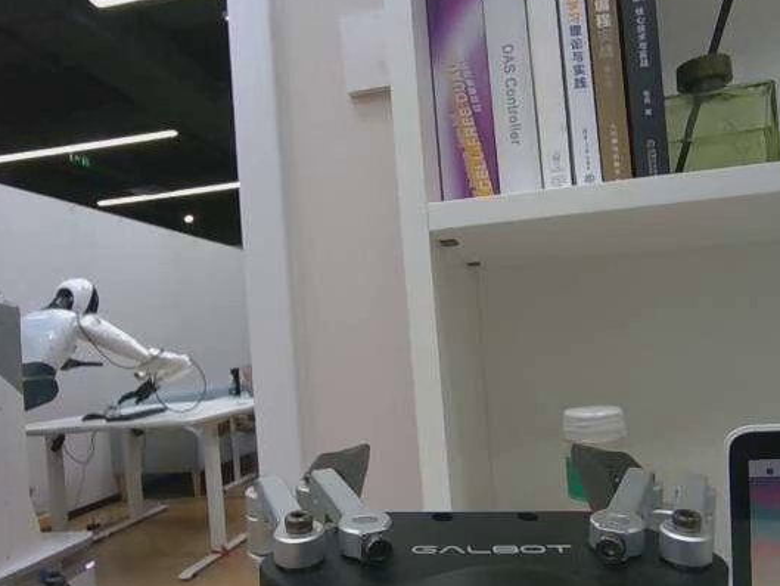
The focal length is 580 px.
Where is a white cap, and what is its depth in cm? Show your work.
Position in the image: (592, 428)
Opposite edges: (562, 425), (625, 425)
Apparent size = 625 - 562 = 63 px
Actual size ≈ 4.0 cm
Depth = focal length · actual size / apparent size = 580 · 4.0 / 63 = 36.8 cm
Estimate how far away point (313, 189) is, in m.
0.654
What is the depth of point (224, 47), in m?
5.258
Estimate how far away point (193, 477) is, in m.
4.198
